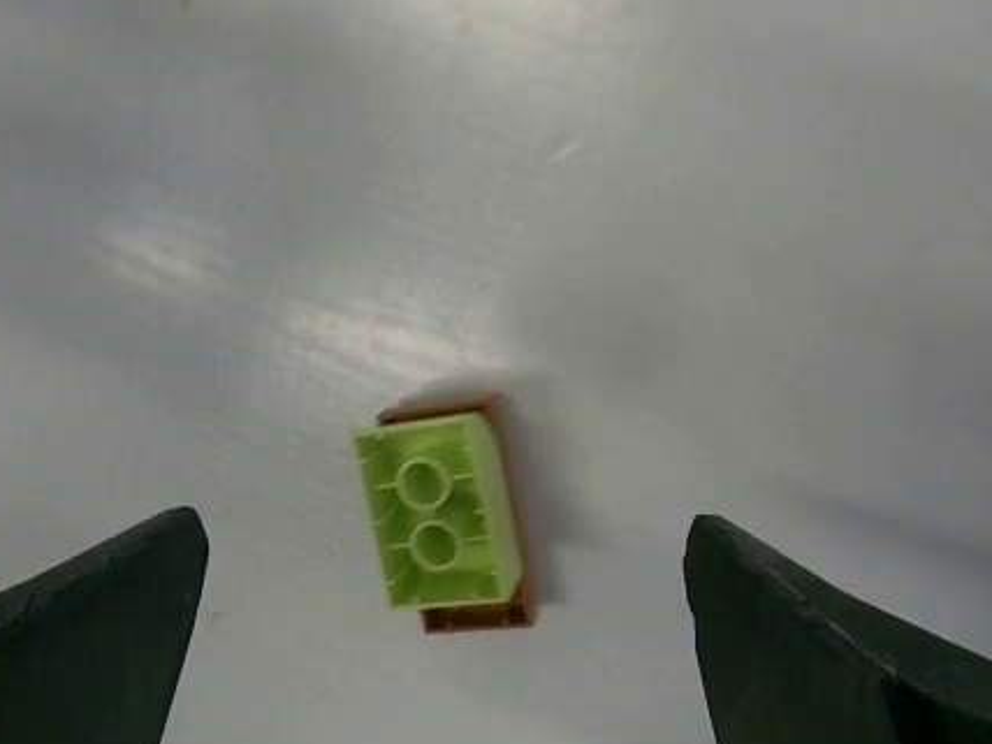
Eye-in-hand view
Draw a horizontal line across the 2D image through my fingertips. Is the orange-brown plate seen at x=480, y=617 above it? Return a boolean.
False.
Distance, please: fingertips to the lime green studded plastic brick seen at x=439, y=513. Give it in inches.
Approx. 3 in.
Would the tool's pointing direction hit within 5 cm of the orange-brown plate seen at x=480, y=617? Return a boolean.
False
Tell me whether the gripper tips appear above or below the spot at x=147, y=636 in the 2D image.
Above.
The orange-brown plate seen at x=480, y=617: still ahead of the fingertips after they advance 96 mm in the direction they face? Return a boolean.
False
